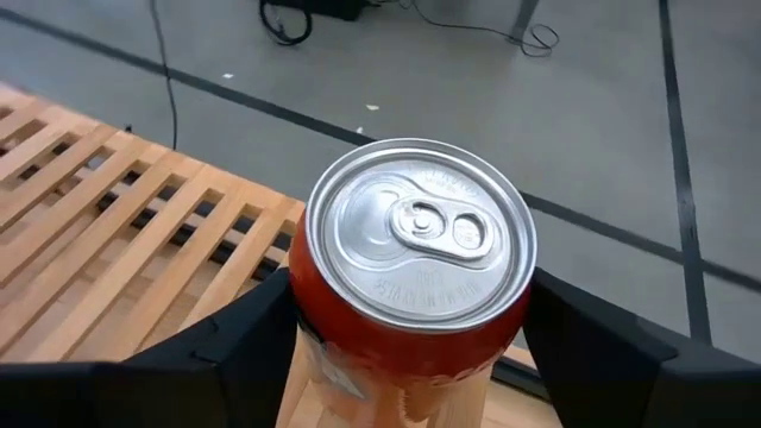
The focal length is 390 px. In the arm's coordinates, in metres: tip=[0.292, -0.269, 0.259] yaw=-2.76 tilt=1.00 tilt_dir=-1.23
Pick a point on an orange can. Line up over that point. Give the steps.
Orange can: pixel (410, 238)
Spot straight below the gripper: (414, 281)
Offset right in the picture ≈ -0.005 m
Offset up in the picture ≈ -0.004 m
Picture right, in the arm's axes = (cos(yaw), sin(yaw)) = (cos(-2.76), sin(-2.76)) = (-0.928, -0.372)
Picture up, in the arm's axes = (-sin(yaw), cos(yaw)) = (0.372, -0.928)
Move = offset right × picture right + offset up × picture up = -0.005 × (-0.928, -0.372) + (-0.004) × (0.372, -0.928) = (0.003, 0.006) m
Goal = tip + move = (0.292, -0.269) + (0.003, 0.006) = (0.295, -0.263) m
Distance to move = √(0.003² + 0.006²) = 0.007 m
Lined up already (within 0.02 m)? 0.007 < 0.02, so yes
